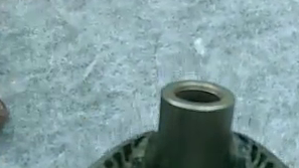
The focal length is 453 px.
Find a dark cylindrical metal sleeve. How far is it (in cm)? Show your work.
Location: (194, 149)
Endpoints: (148, 146), (232, 167)
Apparent span = √((232 − 148)² + (167 − 146)²) = 87 px
True span ≈ 2.1 cm
Distance from the camera = focal length × true span ÷ apparent span = 453 × 2.1 ÷ 87 = 10.9 cm
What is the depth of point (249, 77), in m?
0.217
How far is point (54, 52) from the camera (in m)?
0.223
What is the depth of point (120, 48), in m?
0.223
